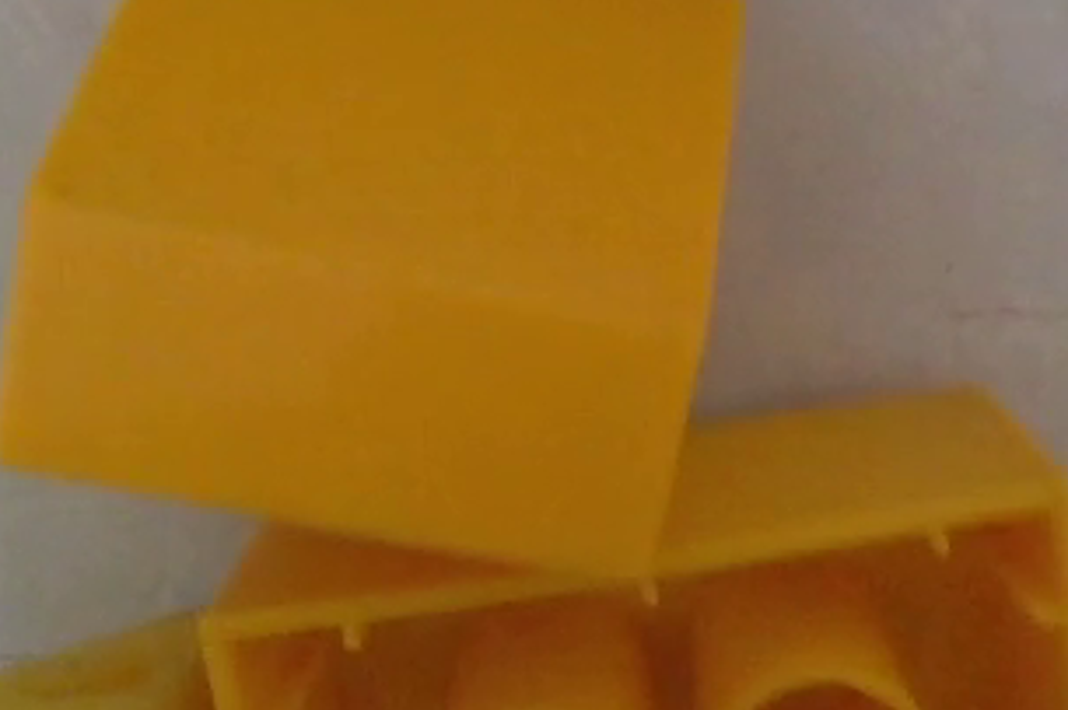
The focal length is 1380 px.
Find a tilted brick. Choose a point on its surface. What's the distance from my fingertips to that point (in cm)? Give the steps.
Where the fingertips would meet: at (709, 681), depth: about 9.3 cm
Tilted brick: at (386, 229), depth: about 6.3 cm
Ahead = object depth - fingertip depth = 6.3 - 9.3 = -3.0 cm
Right of the fingertips: about -1.5 cm
Down from the fingertips: about -3.2 cm
Total distance = sqrt(ahead^2 + right^2 + down^2) = sqrt((-3.0)^2 + (-1.5)^2 + (-3.2)^2) = 4.6 cm
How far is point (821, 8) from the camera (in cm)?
9.3
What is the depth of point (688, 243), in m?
0.067
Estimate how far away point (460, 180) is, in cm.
6.6
